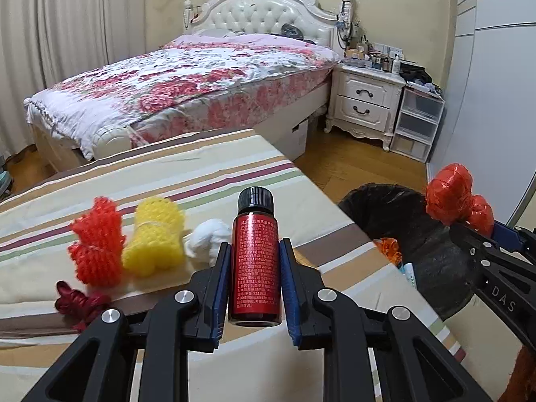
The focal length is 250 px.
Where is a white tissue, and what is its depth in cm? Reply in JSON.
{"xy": [203, 242], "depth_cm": 19.2}
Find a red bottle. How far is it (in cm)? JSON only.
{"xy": [254, 301], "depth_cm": 9.3}
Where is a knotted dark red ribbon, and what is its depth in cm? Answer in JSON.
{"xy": [72, 303], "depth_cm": 14.9}
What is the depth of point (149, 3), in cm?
229.0
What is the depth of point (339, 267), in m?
0.208
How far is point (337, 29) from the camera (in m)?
1.657
